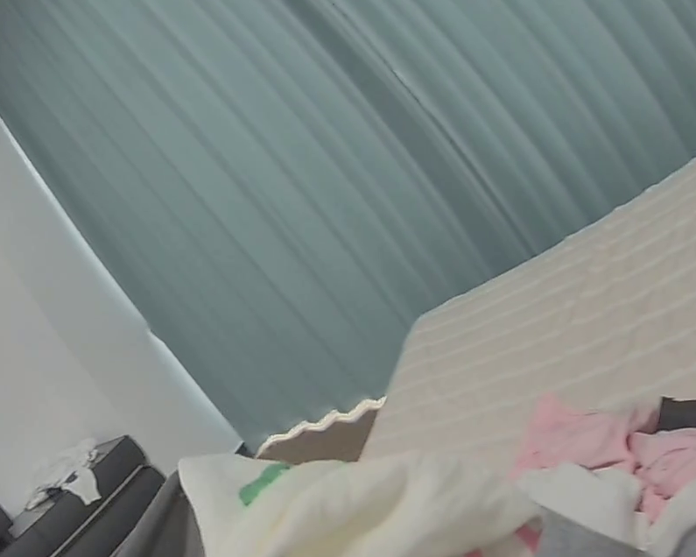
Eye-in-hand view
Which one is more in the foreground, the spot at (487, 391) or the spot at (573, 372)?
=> the spot at (573, 372)
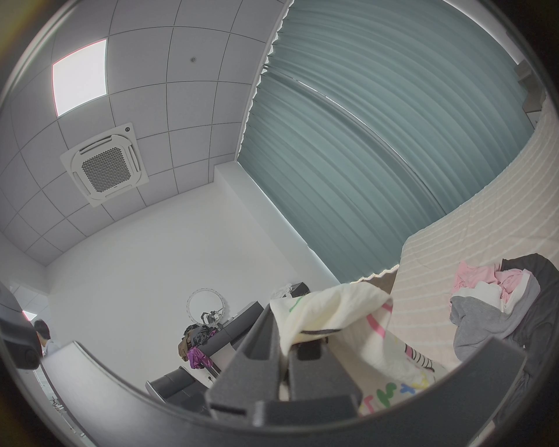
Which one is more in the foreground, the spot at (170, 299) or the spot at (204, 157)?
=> the spot at (170, 299)
